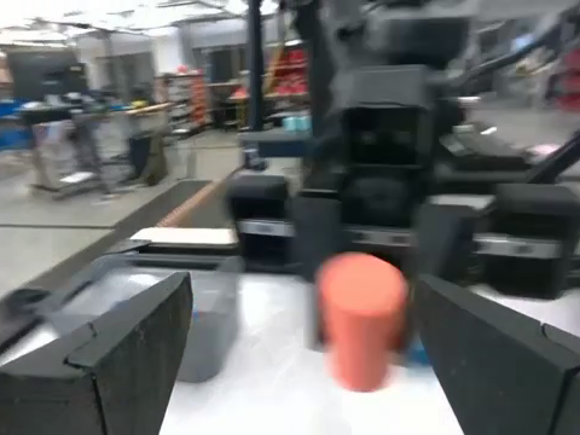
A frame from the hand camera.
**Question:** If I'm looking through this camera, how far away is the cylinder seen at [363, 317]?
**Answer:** I'd say 137 millimeters.

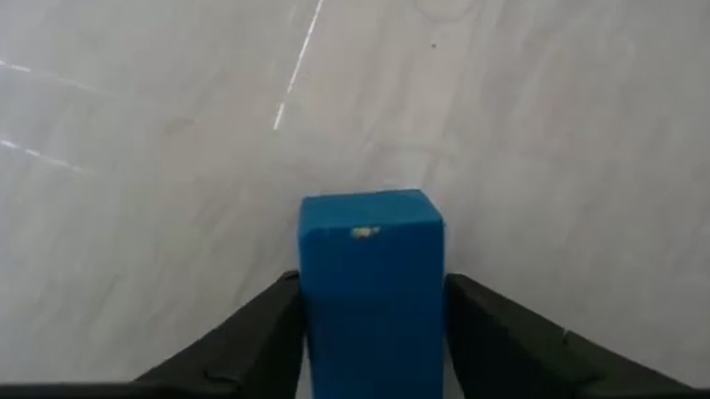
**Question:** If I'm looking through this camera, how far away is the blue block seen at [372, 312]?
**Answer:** I'd say 89 millimeters.

